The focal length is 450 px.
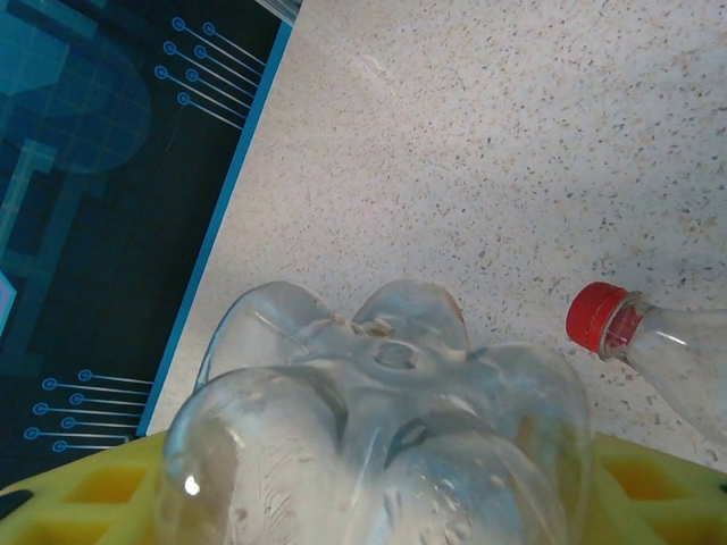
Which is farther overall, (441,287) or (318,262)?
(318,262)

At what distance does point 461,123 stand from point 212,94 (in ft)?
1.566

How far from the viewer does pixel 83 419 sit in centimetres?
64.5

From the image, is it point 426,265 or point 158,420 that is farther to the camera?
point 158,420

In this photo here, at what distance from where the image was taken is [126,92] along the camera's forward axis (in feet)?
1.966

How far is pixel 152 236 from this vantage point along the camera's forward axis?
2.149 ft

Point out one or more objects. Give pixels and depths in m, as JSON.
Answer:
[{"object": "red-capped bottle", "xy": [670, 353], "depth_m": 0.196}]

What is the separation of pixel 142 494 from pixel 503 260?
245 mm

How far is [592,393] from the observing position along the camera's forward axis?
0.215 meters

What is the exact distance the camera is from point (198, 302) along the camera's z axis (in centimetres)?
62.3

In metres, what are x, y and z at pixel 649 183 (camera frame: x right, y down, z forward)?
(0.143, -0.047, 0.223)

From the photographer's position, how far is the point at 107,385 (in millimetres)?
657

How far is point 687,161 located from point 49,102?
2.191 feet

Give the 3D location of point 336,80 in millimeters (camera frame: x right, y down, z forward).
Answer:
(-32, -222, 499)

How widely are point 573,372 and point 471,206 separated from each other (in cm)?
13.2

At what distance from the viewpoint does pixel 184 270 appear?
0.694 metres

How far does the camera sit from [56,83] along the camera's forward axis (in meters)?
0.552

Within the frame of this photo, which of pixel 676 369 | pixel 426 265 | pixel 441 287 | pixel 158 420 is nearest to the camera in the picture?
pixel 676 369
